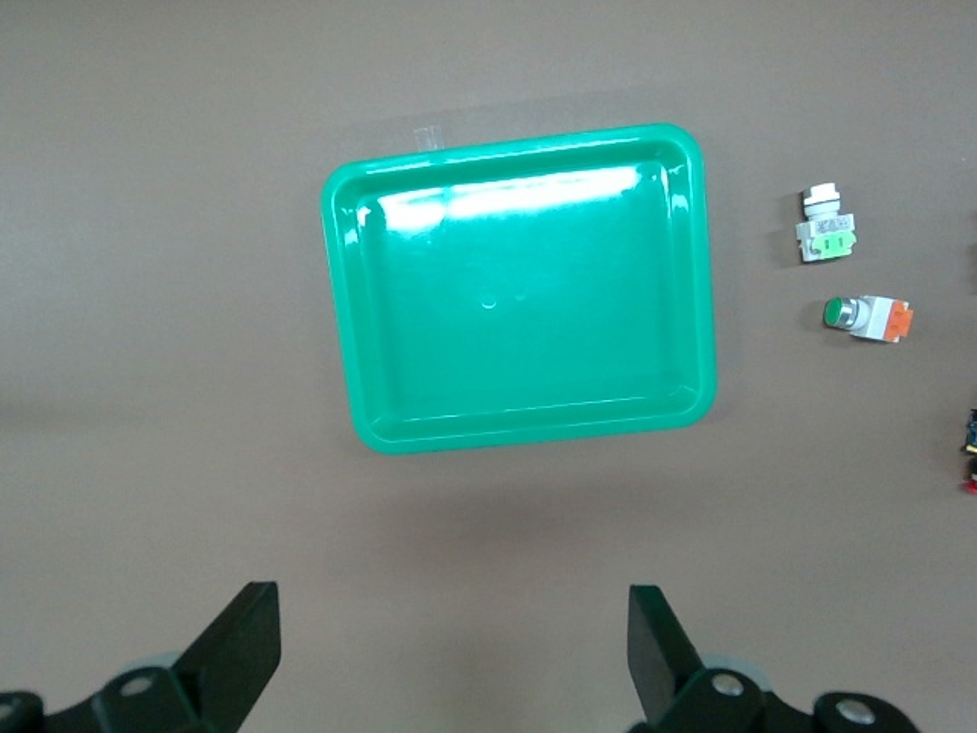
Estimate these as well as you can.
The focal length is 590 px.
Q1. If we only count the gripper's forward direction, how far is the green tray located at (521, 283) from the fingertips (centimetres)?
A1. around 39.4 centimetres

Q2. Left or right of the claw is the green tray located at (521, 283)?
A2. right

